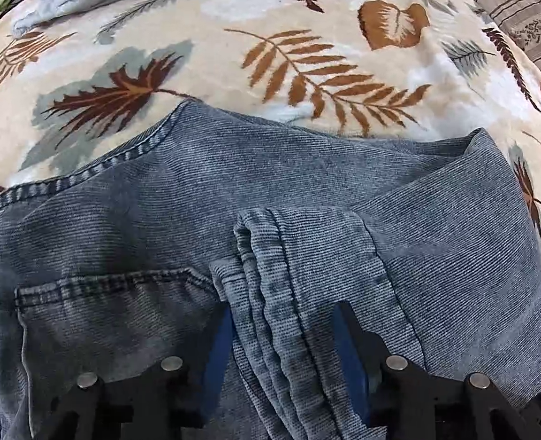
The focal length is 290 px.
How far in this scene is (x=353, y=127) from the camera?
18.6 centimetres

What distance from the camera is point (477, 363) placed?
0.112 metres

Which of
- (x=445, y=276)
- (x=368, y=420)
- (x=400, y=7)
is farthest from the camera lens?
(x=400, y=7)

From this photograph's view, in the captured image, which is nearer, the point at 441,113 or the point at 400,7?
the point at 441,113

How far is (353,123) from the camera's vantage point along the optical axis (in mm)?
187

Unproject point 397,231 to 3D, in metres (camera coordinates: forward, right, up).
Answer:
(0.136, 0.064, -0.005)

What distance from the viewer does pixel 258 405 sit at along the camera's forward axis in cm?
10.4

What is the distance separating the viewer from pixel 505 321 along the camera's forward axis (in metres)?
0.120

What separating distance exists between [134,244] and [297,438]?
0.359 ft

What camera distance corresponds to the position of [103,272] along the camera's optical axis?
0.106m

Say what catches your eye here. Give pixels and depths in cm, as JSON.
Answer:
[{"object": "blue denim pants", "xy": [328, 203], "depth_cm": 14.6}, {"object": "back pocket", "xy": [108, 310], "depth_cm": 10.2}, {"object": "leaf-patterned bed blanket", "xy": [234, 67], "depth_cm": 20.9}]

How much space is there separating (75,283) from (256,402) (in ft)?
0.302

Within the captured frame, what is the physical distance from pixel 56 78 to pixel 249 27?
0.196m

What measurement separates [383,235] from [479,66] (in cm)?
36.0

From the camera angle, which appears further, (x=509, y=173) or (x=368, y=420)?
(x=509, y=173)

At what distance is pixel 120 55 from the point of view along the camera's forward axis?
0.209 metres

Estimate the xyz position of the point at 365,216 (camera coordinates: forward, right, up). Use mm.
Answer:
(144, 49, 2)

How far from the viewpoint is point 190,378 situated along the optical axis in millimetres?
70
